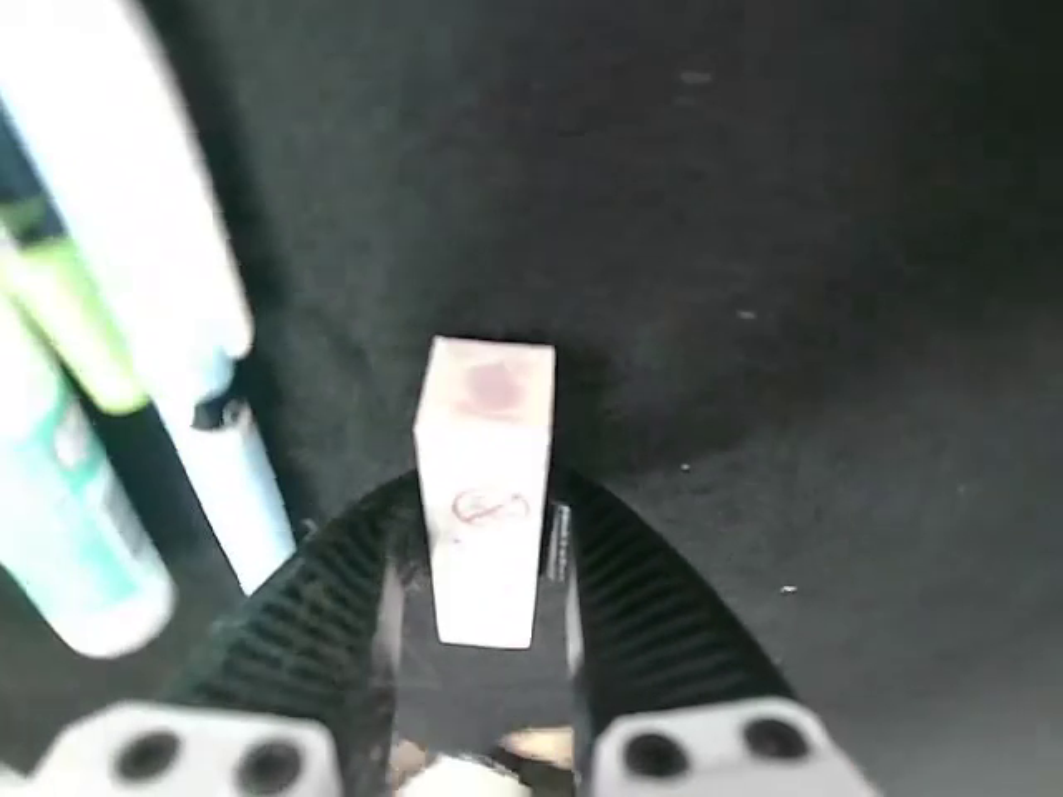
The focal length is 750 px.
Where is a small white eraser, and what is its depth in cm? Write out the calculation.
Position in the image: (484, 490)
Opposite edges: (420, 488), (544, 499)
Apparent size = sqrt((544 - 420)^2 + (499 - 488)^2) = 124 px
Real size ≈ 1.8 cm
Depth = focal length * real size / apparent size = 750 * 1.8 / 124 = 10.9 cm
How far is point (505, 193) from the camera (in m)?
0.082
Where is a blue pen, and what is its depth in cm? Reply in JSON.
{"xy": [142, 216], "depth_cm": 8.3}
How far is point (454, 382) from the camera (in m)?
0.100
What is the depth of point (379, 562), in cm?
10.4
